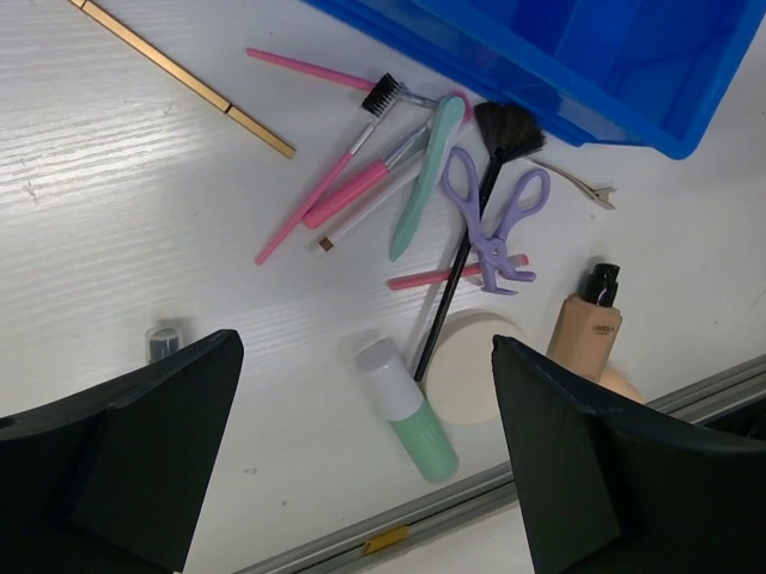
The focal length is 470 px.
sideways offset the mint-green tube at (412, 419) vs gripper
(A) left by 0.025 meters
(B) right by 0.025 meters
B
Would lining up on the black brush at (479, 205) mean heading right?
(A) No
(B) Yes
B
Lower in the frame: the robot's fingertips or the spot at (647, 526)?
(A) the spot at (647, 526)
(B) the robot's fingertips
A
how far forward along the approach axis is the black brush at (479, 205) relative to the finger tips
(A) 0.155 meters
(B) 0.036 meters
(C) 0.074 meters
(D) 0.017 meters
A
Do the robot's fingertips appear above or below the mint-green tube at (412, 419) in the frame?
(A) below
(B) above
B
